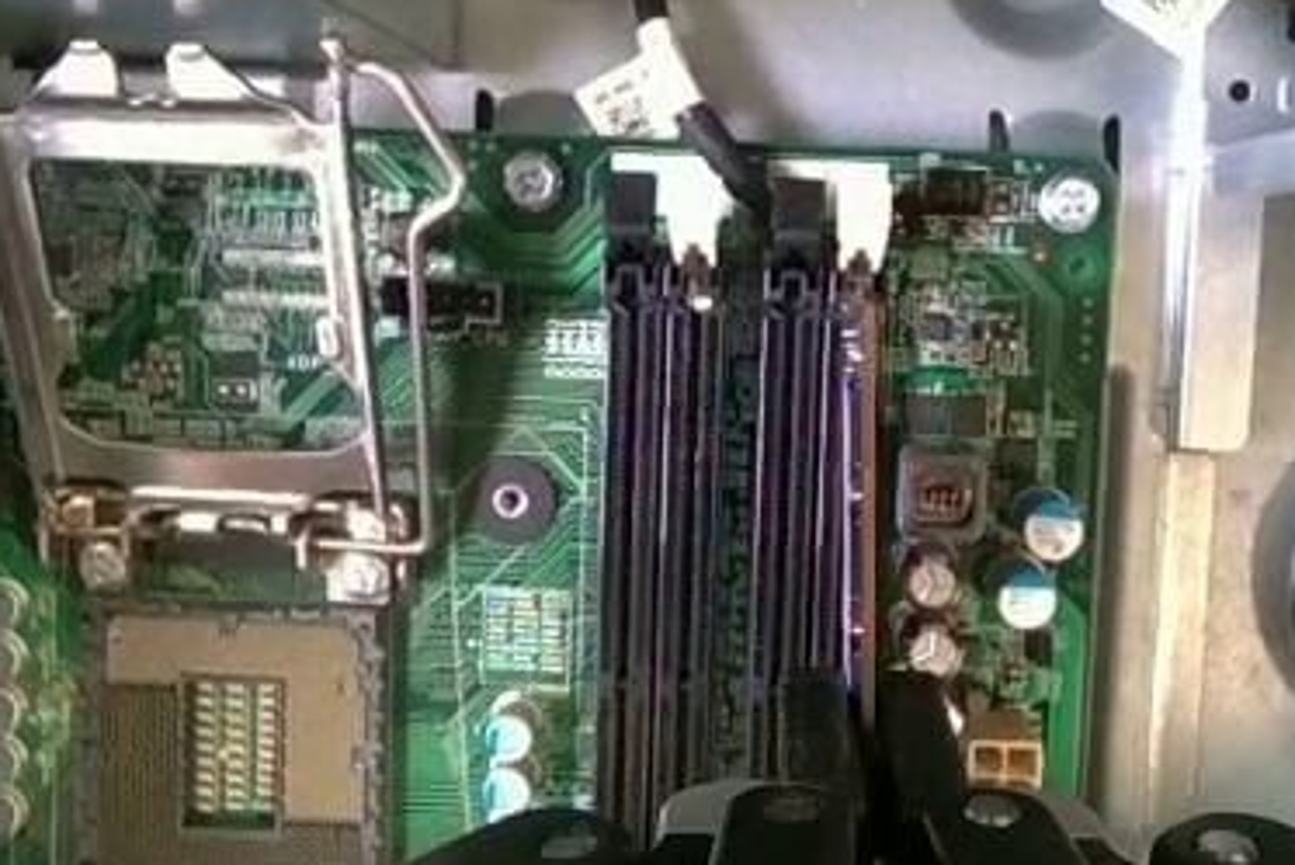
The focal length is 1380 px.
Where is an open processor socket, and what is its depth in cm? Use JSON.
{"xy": [213, 720], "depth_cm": 18.8}
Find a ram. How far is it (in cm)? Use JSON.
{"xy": [859, 481], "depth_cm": 17.4}
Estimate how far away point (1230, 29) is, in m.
0.19
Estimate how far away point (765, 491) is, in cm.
17.8
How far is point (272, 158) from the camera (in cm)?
16.0
